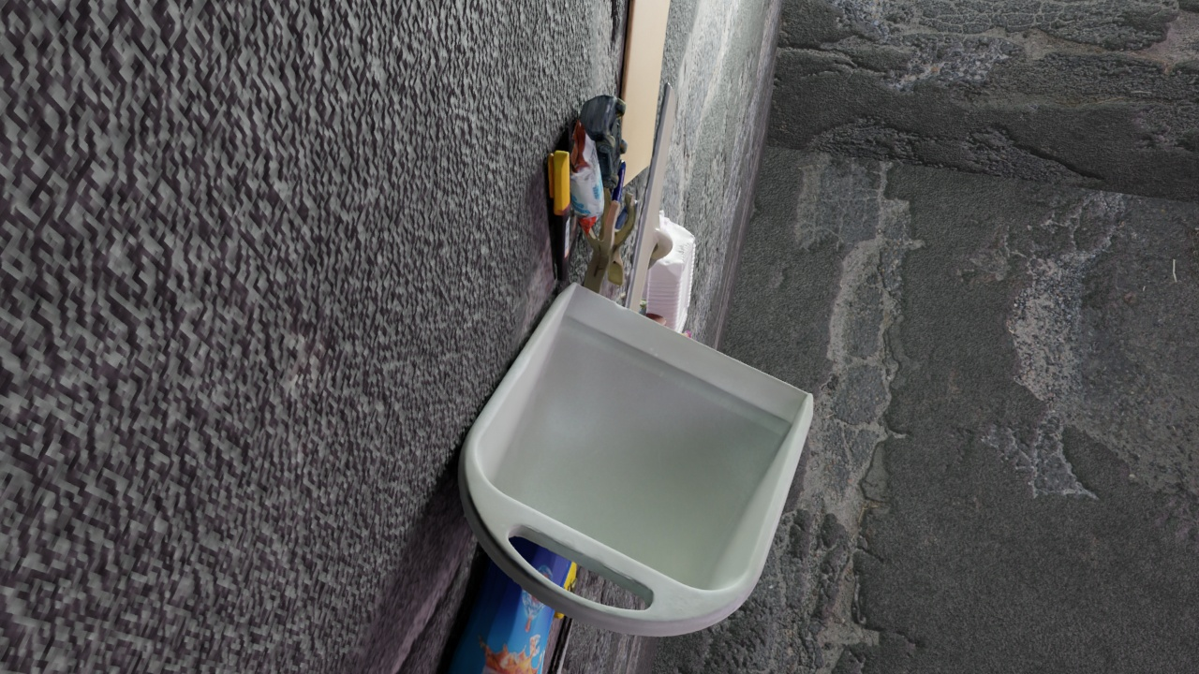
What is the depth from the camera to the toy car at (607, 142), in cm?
69.4
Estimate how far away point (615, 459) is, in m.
0.51
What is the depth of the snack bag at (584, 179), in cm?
67.1
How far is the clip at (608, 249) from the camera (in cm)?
75.4
